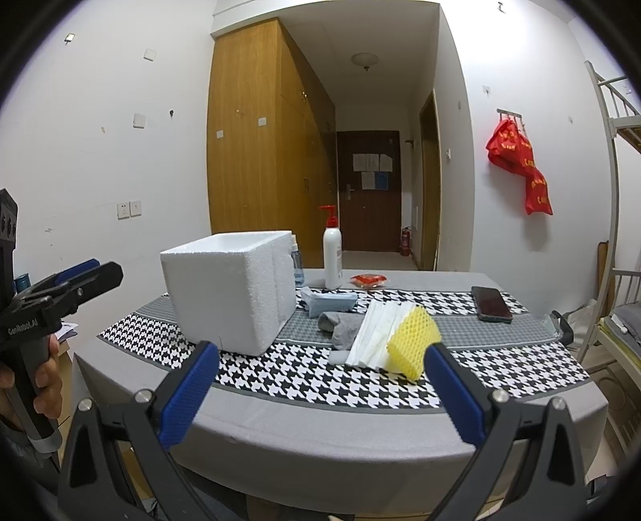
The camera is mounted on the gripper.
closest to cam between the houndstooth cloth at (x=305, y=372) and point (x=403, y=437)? point (x=403, y=437)
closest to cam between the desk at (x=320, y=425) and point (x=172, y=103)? the desk at (x=320, y=425)
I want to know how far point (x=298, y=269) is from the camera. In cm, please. 64.2 cm
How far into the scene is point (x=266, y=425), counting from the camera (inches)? 8.9 in
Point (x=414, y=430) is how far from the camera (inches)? 8.1 in
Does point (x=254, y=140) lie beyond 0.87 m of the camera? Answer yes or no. yes
